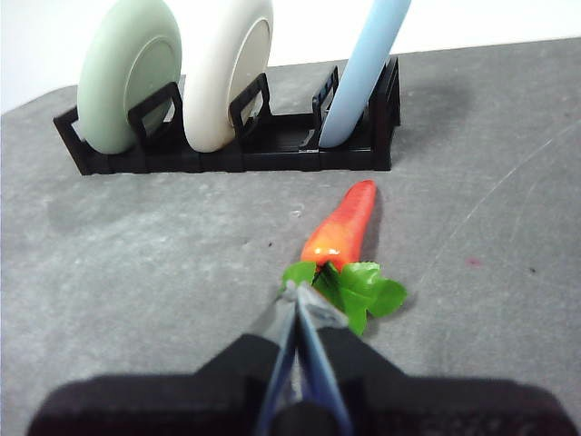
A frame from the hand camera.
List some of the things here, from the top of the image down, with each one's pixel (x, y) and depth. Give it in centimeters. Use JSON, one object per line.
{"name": "white plate", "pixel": [135, 51], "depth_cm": 43.7}
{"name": "white plate", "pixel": [222, 64], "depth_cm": 38.3}
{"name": "light blue plate", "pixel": [363, 70], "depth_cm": 34.3}
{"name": "black dish rack", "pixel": [263, 140], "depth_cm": 51.8}
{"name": "orange toy carrot", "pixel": [339, 239], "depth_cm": 28.6}

